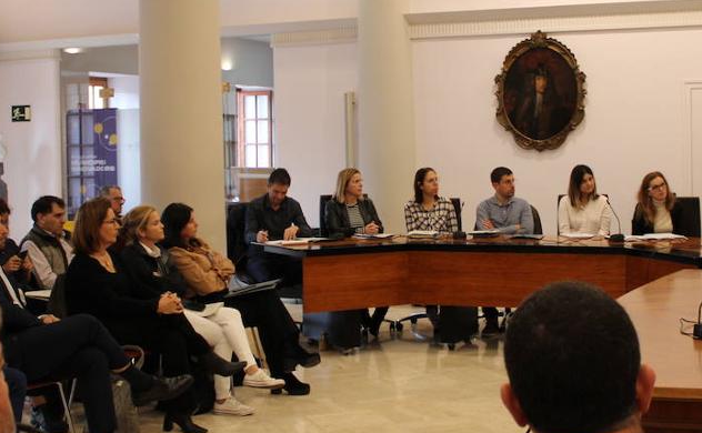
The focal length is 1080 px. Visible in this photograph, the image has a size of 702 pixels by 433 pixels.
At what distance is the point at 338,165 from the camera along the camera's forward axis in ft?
38.2

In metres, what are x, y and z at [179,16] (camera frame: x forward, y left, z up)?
(7.65, 1.21, 1.42)

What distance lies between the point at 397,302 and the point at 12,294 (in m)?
3.22

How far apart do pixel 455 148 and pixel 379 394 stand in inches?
206

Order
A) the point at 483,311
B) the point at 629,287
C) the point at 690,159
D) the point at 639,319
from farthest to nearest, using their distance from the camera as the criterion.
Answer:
the point at 690,159, the point at 483,311, the point at 629,287, the point at 639,319

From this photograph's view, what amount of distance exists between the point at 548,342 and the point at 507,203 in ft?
23.5

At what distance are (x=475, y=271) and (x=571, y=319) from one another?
6.01m

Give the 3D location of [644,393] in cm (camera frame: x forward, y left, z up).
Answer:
(152, -42, -25)

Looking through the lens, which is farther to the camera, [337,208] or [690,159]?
[690,159]

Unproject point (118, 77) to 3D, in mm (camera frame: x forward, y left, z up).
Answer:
(14607, 3116, 1874)

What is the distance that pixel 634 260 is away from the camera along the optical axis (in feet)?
23.0

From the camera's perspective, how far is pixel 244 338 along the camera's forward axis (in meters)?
6.15

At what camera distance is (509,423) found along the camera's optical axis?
219 inches

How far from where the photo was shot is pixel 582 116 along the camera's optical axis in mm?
10537

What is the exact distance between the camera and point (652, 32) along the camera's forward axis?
10.3 meters

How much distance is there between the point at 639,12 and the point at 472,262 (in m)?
4.12

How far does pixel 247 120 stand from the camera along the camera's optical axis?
15554 mm

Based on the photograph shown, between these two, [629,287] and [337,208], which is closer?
[629,287]

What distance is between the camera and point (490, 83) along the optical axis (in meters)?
11.0

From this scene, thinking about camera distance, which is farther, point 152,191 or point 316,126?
point 316,126

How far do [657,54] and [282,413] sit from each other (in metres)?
6.09

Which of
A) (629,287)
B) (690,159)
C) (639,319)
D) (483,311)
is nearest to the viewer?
(639,319)

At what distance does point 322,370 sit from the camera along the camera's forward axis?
7030mm
